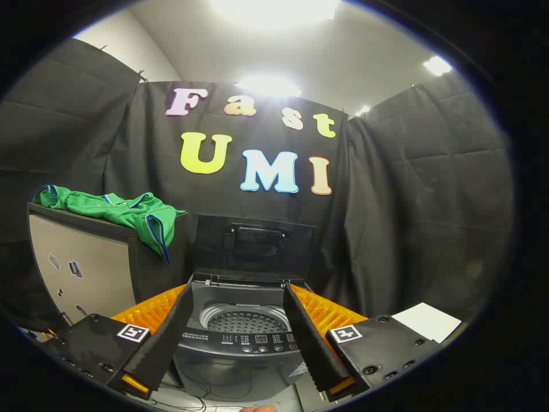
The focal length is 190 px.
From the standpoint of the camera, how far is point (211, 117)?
1.092 m

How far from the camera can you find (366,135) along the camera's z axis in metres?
1.188

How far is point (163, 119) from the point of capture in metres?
0.959

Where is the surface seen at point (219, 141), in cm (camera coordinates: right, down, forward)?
(-33.6, -48.1, 109.2)

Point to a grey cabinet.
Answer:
(81, 266)

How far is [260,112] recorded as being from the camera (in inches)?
46.38

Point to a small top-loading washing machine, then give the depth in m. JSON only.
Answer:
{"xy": [241, 337], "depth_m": 0.275}

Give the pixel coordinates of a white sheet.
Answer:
(426, 320)

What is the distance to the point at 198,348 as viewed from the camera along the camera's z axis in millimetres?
215

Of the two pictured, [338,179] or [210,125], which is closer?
[210,125]

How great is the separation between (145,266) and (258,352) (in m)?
0.275

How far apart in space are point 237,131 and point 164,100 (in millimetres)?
626

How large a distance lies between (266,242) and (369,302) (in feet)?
2.610

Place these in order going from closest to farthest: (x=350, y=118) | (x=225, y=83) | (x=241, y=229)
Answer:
1. (x=241, y=229)
2. (x=225, y=83)
3. (x=350, y=118)

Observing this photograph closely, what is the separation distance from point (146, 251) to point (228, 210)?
2.653 ft

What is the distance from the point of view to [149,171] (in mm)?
929

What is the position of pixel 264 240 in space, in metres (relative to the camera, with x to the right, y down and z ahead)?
(-0.027, 0.114, 0.532)

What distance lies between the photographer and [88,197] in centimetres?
32.0

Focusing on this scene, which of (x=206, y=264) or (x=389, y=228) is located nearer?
(x=206, y=264)

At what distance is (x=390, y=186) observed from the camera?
98.3 centimetres
